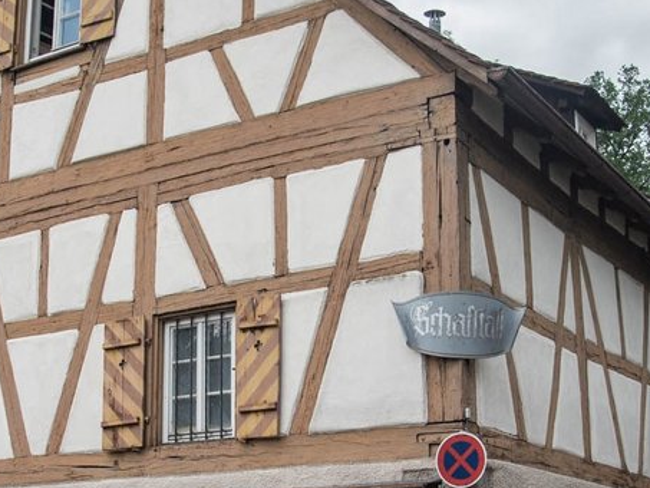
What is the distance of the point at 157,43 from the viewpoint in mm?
12750

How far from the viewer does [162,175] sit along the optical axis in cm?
1228

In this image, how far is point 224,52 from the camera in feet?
40.4

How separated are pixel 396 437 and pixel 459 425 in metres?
0.50

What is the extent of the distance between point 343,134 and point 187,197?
1596 mm

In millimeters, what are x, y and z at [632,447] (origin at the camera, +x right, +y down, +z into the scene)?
(3008, 1996, 13951)

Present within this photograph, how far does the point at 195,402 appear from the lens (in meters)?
11.7

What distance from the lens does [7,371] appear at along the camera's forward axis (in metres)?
12.9

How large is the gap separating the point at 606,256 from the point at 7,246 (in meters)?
5.81

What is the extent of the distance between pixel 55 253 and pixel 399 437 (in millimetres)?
4124

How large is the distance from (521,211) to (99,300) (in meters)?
3.74

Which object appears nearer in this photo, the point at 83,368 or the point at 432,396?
the point at 432,396

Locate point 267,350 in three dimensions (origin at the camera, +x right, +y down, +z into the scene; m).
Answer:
(-0.45, 0.84, 11.10)

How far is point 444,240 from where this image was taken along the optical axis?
34.8ft

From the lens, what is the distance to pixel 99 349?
12205 mm

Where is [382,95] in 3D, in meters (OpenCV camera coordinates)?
(0.45, -1.16, 11.21)

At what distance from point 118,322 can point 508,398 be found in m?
3.39

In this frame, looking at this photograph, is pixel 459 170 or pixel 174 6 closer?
pixel 459 170

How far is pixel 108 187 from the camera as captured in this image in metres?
12.6

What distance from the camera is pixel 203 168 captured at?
39.5ft

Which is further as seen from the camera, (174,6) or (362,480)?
(174,6)
